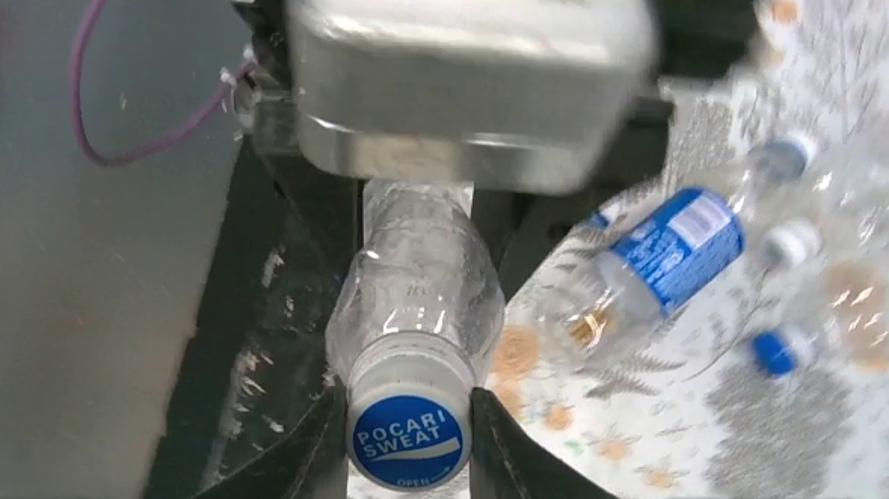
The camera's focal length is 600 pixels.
Moving at the same steady speed straight from the camera, which could the gripper reach last, the white cap seen at 796,240 or the bottle cap seen at 409,380? Answer: the white cap
Would a gripper nudging the white cap seen at 796,240 straight to the image's closest side edge push it right or left? Answer: right
If you slide a card upward over the picture from the bottom, which of the blue cap seen at 772,350 or the white cap seen at 796,240 disappears sooner? Answer: the blue cap
Rotate the picture so its left edge becomes the top. Is the bottle cap seen at 409,380 now below or above the blue cap seen at 772,350? Answer: above
Loading items starting from the right side of the image, is the bottle cap seen at 409,380 loaded before or after the white cap seen at 796,240? Answer: after
First claim: the bottle cap seen at 409,380 is not nearer the camera than the white cap seen at 796,240. Second claim: the white cap seen at 796,240 is not nearer the camera than the bottle cap seen at 409,380. Which is accurate, the first claim or the second claim? Answer: the second claim
